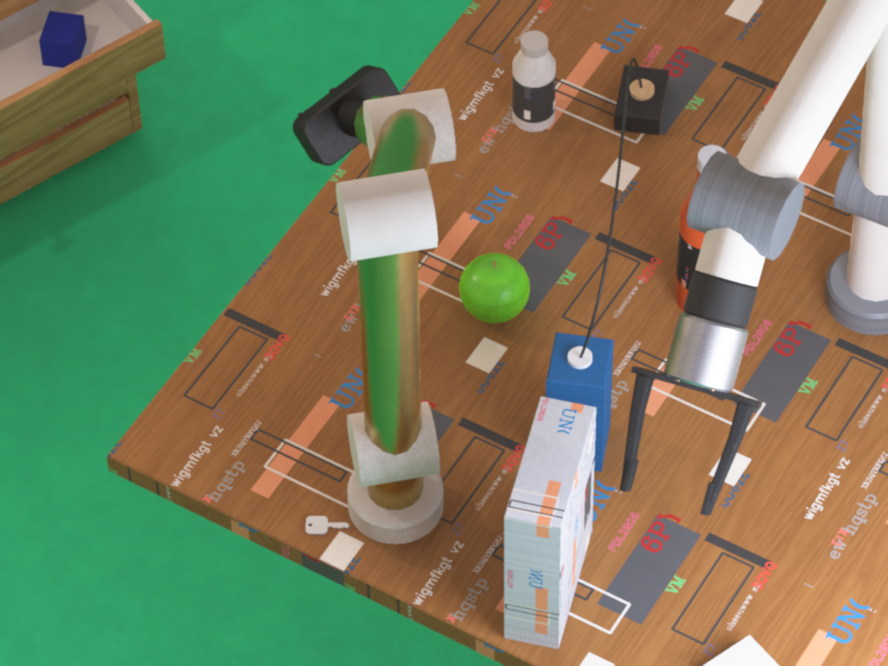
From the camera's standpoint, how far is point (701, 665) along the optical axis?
11.778ft

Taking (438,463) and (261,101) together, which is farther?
(261,101)

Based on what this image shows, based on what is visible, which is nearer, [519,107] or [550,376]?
[550,376]

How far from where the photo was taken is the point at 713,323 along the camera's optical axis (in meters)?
3.329

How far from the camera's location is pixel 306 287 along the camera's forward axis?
12.788 feet

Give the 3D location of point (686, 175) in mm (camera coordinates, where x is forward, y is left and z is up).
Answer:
(3989, -269, 175)

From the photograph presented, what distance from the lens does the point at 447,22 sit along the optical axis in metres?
5.120

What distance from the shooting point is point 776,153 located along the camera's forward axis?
332.9 centimetres

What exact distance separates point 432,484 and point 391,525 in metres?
0.065

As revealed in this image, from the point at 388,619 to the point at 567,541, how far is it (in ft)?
3.322

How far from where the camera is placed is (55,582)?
4.532 m

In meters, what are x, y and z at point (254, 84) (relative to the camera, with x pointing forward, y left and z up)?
(5.051, 0.266, 0.349)

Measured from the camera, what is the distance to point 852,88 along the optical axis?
406.6 cm

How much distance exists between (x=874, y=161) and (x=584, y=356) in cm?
35.7

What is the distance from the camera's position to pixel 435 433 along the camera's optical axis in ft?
11.803

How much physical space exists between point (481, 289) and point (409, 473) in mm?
288

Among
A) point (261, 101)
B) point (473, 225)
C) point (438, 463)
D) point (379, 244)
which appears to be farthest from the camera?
point (261, 101)
